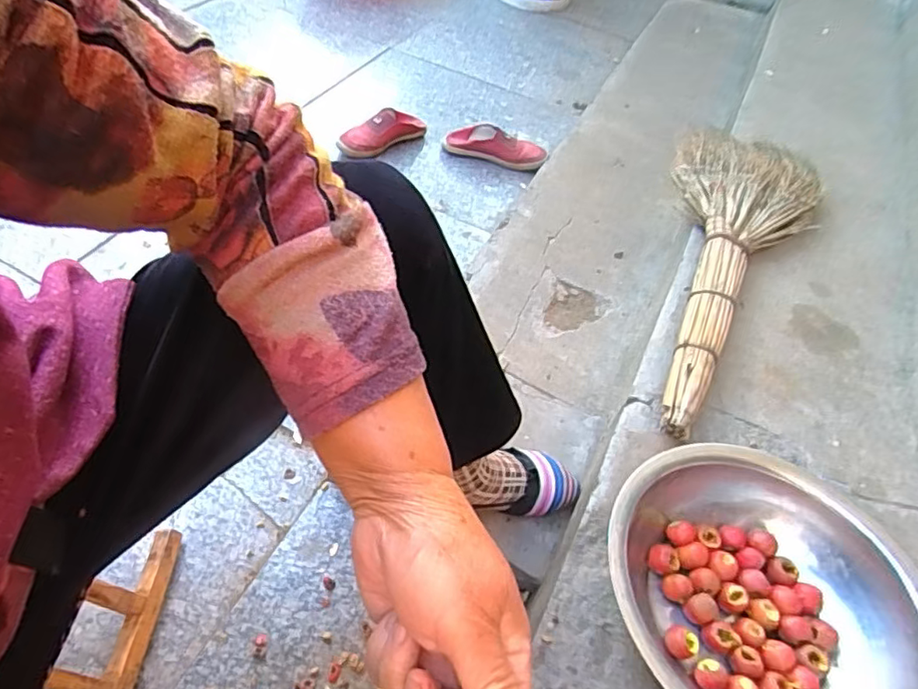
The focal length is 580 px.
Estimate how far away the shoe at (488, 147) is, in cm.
136.1
